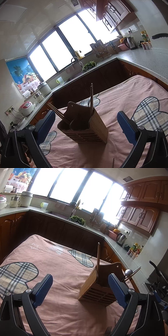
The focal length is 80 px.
straight-line distance the spot at <137, 231> to the pink cloth located at <52, 266> (cm):
159.1
depth to the pink cloth located at <52, 266> (cm):
35.0
the spot at <62, 280> observed depth (cm):
31.1
line length the spot at <62, 280> to the spot at <59, 274> (cm):
3.3
